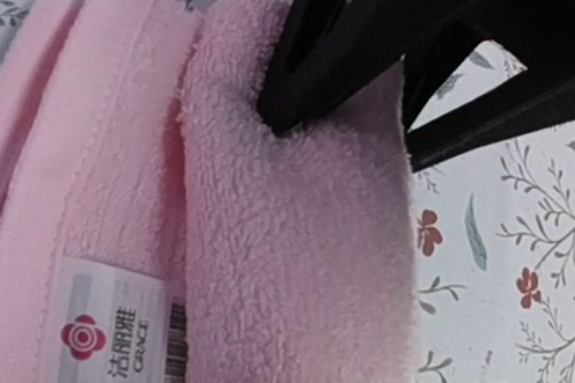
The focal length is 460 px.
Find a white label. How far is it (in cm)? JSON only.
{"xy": [115, 336], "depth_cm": 9.8}
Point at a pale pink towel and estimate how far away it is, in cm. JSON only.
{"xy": [302, 256], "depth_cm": 10.4}
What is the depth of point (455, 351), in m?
0.156
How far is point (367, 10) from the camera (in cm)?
8.2
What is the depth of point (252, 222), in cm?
10.6
